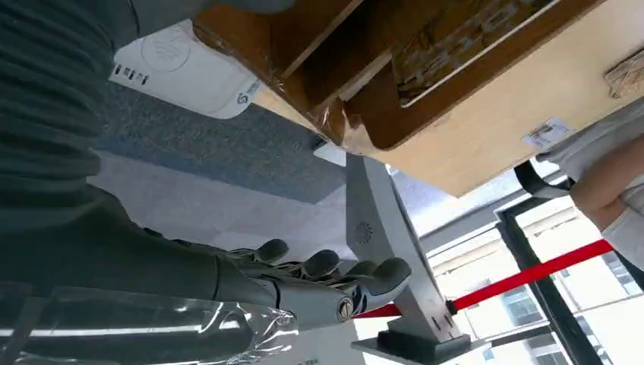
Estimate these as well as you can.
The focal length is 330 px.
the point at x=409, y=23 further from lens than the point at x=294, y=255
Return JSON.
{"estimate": false}
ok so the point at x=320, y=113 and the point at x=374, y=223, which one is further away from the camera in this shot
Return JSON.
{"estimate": "point at x=374, y=223"}
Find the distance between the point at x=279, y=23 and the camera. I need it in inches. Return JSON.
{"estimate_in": 6.0}
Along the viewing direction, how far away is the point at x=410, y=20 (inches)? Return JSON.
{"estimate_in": 5.2}
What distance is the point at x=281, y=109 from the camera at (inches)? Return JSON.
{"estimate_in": 11.7}
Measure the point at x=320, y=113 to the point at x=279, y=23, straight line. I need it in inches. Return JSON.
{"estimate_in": 1.8}
